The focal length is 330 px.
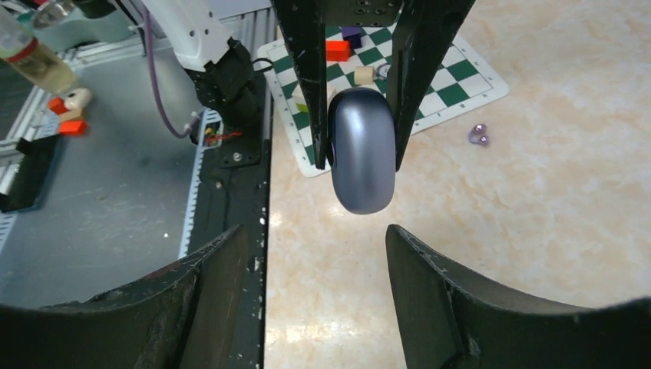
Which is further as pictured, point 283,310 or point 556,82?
point 556,82

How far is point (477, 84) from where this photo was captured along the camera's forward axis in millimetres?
505

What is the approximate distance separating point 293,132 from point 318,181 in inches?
4.10

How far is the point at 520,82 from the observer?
49.2 centimetres

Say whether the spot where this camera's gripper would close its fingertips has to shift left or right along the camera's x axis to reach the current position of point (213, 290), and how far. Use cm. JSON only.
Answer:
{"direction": "left", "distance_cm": 3.0}

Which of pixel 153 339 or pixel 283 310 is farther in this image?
pixel 283 310

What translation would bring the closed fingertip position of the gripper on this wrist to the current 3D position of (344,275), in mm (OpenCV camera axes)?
(27, 90, 265)

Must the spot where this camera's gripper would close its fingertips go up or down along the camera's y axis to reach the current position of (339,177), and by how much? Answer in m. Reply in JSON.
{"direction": "up", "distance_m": 0.025}

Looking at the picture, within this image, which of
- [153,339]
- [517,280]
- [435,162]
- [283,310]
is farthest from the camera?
[435,162]

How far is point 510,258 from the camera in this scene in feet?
1.25

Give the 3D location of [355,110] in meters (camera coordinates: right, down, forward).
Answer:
(0.013, -0.034, 0.148)

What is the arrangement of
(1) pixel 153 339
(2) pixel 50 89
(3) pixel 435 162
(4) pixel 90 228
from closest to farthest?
(1) pixel 153 339, (3) pixel 435 162, (4) pixel 90 228, (2) pixel 50 89

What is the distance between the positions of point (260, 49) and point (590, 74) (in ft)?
1.82

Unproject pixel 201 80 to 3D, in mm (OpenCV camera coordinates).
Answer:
(-168, -144, 448)

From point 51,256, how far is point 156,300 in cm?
61.2

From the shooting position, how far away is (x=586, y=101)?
452 mm

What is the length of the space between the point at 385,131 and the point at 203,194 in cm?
42.7

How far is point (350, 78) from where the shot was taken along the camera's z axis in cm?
56.8

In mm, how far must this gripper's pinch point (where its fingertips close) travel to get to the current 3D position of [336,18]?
108

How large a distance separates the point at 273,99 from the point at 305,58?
1.564 feet

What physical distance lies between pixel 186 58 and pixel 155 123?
0.806 feet

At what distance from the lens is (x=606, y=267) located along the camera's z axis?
35.5 centimetres

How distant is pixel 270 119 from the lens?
0.57 meters

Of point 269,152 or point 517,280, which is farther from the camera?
point 269,152

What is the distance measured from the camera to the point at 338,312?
0.40 m

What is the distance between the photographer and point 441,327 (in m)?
0.08

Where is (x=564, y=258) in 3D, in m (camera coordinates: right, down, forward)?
(0.268, 0.080, 0.368)
